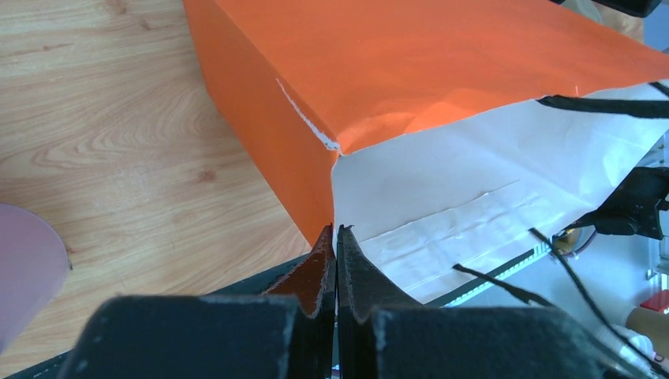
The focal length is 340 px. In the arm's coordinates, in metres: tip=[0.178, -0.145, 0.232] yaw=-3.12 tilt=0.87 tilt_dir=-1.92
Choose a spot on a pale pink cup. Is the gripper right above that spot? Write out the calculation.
Pale pink cup: pixel (33, 256)
Where the gripper would land: (253, 189)
Gap right in the image ~ -0.171 m
Gap up in the image ~ -0.043 m
Image right, in the arm's axes = (cos(yaw), sin(yaw)) = (cos(-3.12), sin(-3.12)) = (-1.000, -0.022)
Image up, in the arm's axes = (-sin(yaw), cos(yaw)) = (0.022, -1.000)
Move = gap right * image right + gap up * image up = -0.171 * (-1.000, -0.022) + (-0.043) * (0.022, -1.000) = (0.170, 0.047) m
New position = tip + move = (0.178, -0.145) + (0.170, 0.047) = (0.348, -0.098) m
Distance to move = sqrt(0.170**2 + 0.047**2) = 0.176 m
Lined up (within 0.02 m)? 0.176 >= 0.02, so no
